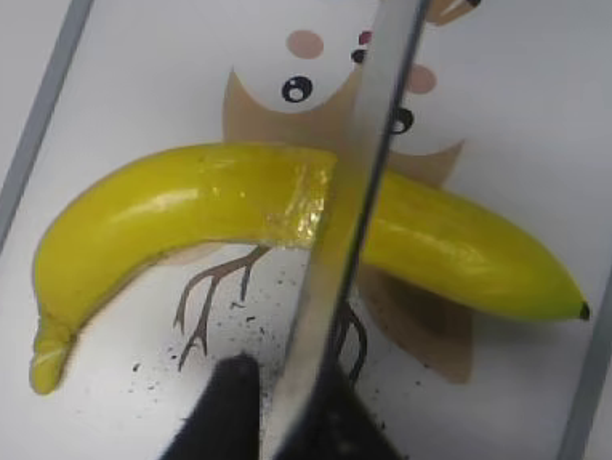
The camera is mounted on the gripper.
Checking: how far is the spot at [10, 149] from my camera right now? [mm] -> 283 millimetres
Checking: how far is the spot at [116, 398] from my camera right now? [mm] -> 275 millimetres
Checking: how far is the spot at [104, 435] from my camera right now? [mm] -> 274 millimetres
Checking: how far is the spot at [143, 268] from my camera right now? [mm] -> 277 millimetres
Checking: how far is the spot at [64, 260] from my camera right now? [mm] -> 250 millimetres
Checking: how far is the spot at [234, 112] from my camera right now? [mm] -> 285 millimetres
